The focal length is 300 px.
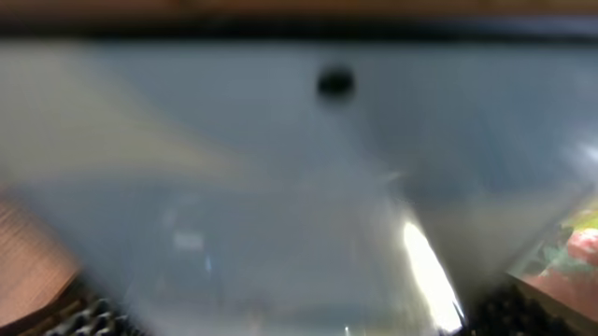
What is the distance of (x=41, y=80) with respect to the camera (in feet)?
0.345

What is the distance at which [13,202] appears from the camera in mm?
187

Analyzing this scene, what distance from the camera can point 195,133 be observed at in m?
0.108

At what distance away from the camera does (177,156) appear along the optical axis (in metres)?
0.106

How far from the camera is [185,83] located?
0.112 meters

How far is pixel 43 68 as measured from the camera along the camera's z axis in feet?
0.347

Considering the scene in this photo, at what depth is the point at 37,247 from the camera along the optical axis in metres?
0.231
